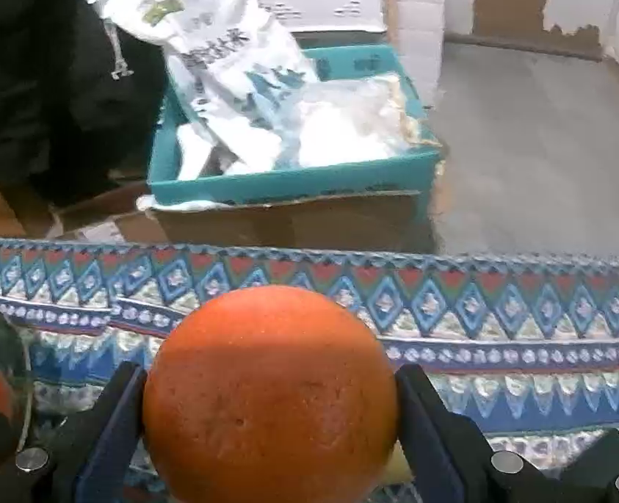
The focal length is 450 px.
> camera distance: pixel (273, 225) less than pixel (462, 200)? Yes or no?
yes
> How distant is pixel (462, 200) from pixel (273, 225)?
556 millimeters
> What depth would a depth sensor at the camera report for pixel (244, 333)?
101 millimeters
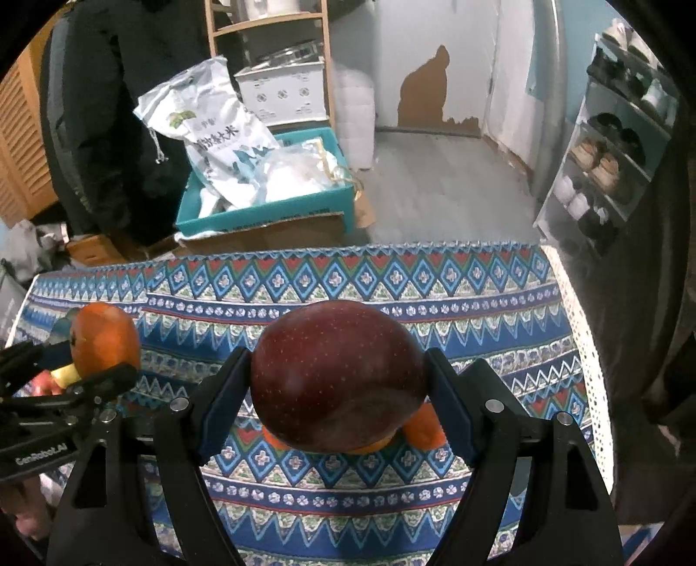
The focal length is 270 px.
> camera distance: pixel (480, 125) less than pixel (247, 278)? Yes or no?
no
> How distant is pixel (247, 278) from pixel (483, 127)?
1768 millimeters
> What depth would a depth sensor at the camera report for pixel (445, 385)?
86 millimeters
